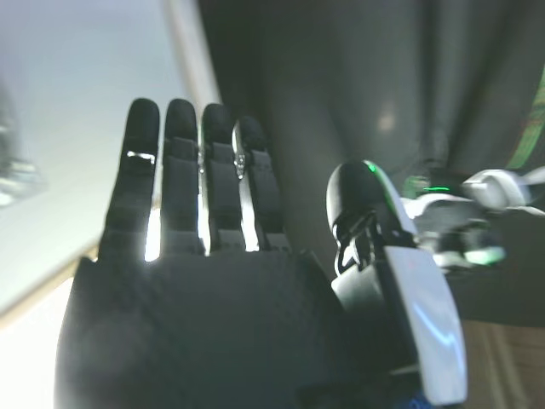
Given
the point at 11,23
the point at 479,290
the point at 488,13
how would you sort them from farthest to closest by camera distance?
the point at 479,290, the point at 488,13, the point at 11,23

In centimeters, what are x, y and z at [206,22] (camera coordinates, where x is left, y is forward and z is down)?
(17.5, 68.3, -51.2)

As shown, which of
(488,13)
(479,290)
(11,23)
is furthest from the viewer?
(479,290)

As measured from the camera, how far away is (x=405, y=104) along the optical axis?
67.6 cm

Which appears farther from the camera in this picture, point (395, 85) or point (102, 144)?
point (395, 85)

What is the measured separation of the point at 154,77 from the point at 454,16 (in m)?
0.679

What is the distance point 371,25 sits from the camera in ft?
2.019

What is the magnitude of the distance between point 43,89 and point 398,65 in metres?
0.714

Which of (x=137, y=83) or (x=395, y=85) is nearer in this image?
(x=137, y=83)

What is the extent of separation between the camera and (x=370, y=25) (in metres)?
0.616

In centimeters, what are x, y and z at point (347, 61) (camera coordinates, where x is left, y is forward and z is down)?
(-18.6, 66.8, -39.6)

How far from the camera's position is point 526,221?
71.2cm

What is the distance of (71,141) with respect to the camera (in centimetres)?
20.2

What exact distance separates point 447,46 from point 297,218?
0.621 m

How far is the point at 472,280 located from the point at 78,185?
3.386 feet

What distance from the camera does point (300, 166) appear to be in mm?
856

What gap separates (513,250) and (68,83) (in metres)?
1.043

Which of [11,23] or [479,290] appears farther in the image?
[479,290]

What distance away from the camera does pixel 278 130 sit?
814mm

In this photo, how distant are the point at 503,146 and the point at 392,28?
41.3cm

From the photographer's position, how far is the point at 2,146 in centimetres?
16.1

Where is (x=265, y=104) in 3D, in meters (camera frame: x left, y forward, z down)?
(0.025, 0.781, -0.333)

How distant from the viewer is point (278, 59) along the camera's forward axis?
2.317 ft
